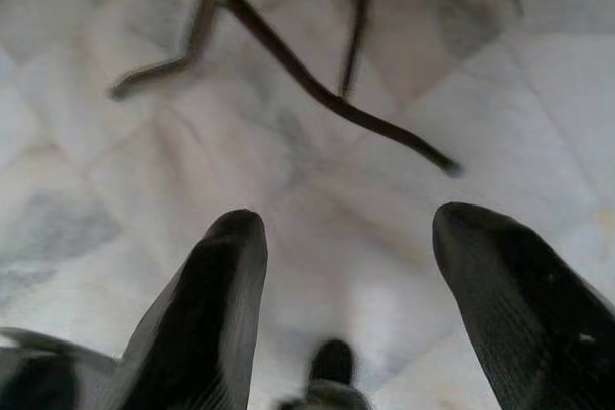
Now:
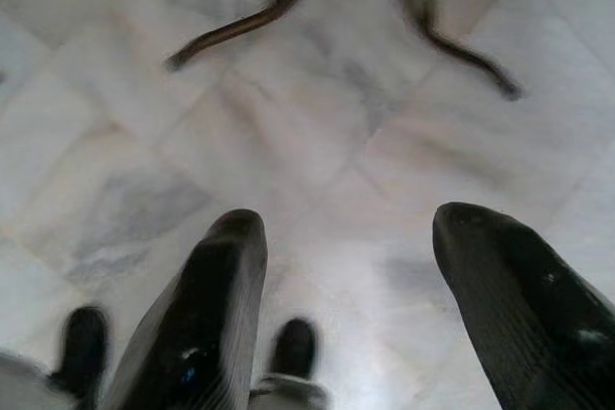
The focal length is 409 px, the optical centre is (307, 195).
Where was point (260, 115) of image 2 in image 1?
[188, 155]
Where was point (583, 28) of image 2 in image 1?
[555, 106]
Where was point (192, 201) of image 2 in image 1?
[102, 233]
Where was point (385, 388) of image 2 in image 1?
out of view
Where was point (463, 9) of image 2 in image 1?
[425, 69]
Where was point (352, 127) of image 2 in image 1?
[274, 181]
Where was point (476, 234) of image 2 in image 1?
on the gripper
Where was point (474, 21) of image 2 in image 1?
[435, 83]
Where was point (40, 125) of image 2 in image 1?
out of view
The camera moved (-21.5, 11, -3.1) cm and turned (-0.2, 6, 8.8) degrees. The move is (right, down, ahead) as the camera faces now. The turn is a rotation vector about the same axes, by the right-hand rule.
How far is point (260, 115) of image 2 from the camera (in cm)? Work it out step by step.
Same point in image 1: (188, 155)
Lens distortion: small
With the camera's turn undone = (188, 155) rotated by (0.2, -6, -8.8) degrees = (135, 175)
Parallax in x = 135 - 260 = -125 px
Pixels from centre = 135 - 307 = -172 px
Depth = (focal length * move right - pixels from centre * move ahead) / parallax = (409 * (-21.5) - (-172) * (-3.1)) / (-125) = (-8793.5 - 533.2) / (-125) = -9326.7 / (-125) = 74.6 cm
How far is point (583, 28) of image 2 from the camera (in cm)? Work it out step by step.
Same point in image 1: (555, 106)
Lens distortion: small
With the camera's turn undone = (555, 106) rotated by (0.2, -6, -8.8) degrees = (485, 77)
Parallax in x = 485 - 583 = -98 px
Pixels from centre = 485 - 307 = 178 px
Depth = (focal length * move right - pixels from centre * move ahead) / parallax = (409 * (-21.5) - 178 * (-3.1)) / (-98) = (-8793.5 - (-551.8)) / (-98) = -8241.7 / (-98) = 84.1 cm
